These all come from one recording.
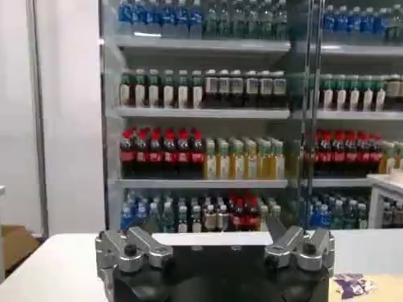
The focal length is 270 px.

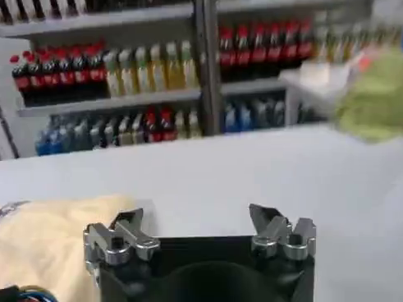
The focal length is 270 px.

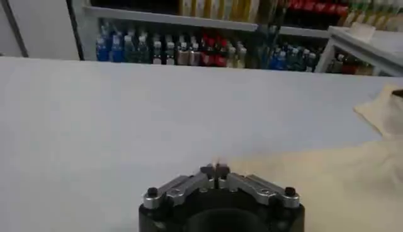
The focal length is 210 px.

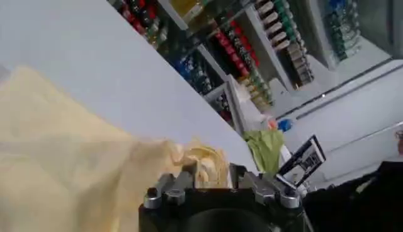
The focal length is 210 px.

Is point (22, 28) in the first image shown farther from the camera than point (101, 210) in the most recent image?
yes
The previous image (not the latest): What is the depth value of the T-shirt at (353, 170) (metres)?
0.26
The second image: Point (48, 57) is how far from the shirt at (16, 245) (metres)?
1.16
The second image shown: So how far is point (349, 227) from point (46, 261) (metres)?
0.35
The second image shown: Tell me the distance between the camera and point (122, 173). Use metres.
0.47
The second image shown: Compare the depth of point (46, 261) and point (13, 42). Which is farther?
point (13, 42)
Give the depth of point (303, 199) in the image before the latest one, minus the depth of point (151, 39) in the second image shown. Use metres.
-1.29
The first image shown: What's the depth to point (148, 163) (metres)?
1.39
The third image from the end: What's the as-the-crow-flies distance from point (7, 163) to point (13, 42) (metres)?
1.45
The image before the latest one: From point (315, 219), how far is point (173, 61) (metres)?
1.13
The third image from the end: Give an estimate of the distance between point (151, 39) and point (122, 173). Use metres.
1.23
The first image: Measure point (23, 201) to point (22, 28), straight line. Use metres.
1.22
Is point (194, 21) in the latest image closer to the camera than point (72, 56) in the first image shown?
yes
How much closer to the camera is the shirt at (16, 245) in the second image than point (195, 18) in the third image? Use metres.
0.75
